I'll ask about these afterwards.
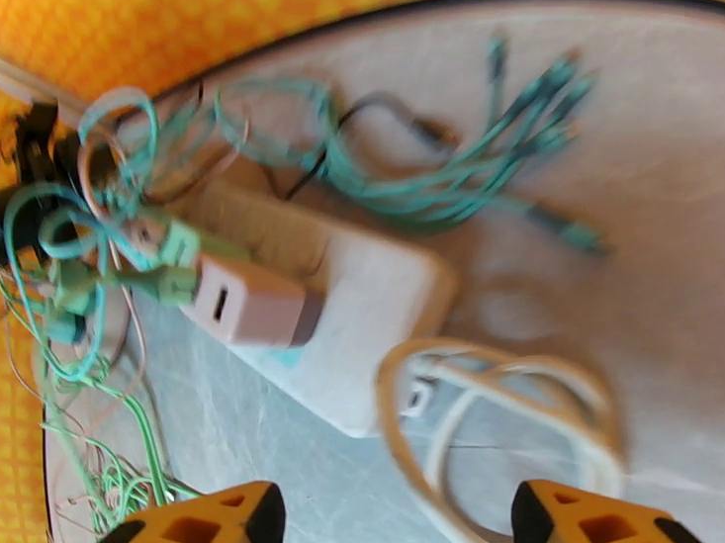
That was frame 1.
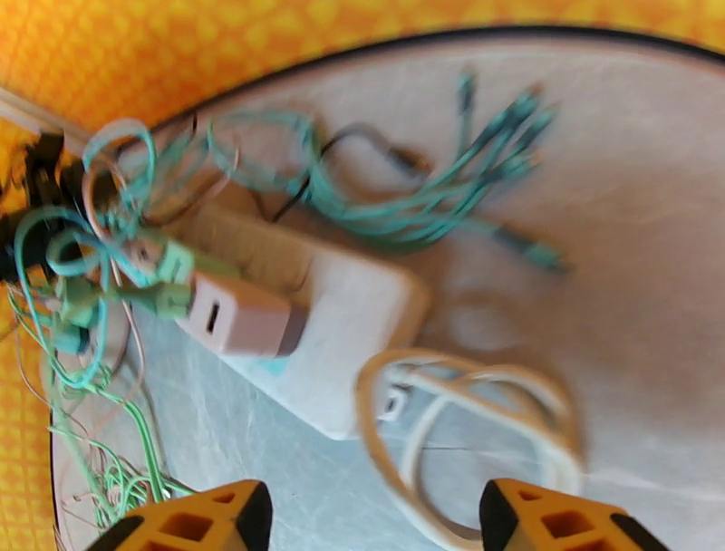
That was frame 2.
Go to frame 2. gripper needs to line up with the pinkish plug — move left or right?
Left.
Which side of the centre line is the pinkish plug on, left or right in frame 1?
Left.
